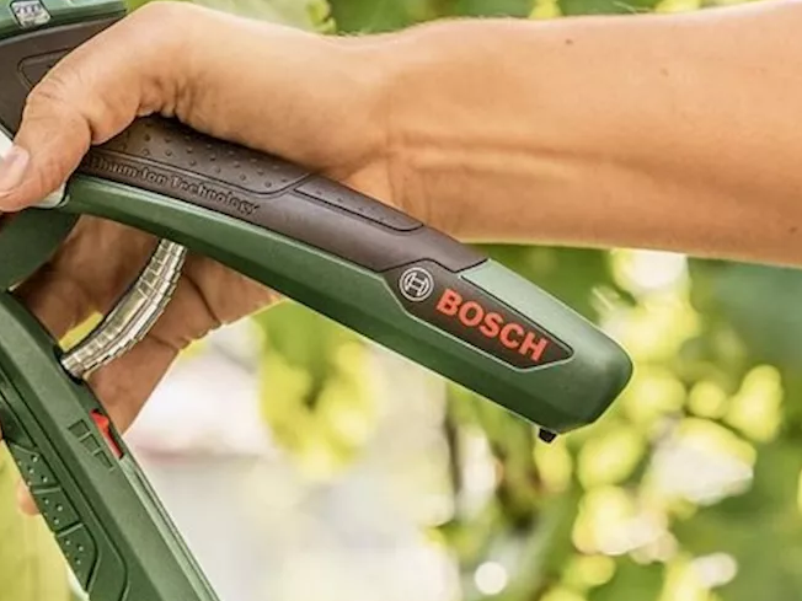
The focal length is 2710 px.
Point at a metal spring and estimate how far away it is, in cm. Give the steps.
Pixel: (128, 314)
Edge pixels: (75, 376), (183, 247)
Size in the image = sqrt((183 - 75)^2 + (376 - 247)^2) = 168 px
Real size ≈ 4.3 cm
Distance from the camera = focal length * real size / size in the image = 2710 * 4.3 / 168 = 69.4 cm
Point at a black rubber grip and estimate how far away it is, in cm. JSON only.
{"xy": [209, 166], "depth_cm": 68.3}
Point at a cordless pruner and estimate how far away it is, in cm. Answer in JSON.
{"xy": [144, 184], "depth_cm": 68.0}
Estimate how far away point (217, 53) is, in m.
0.74
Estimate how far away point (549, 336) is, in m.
0.67
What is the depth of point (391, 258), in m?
0.67
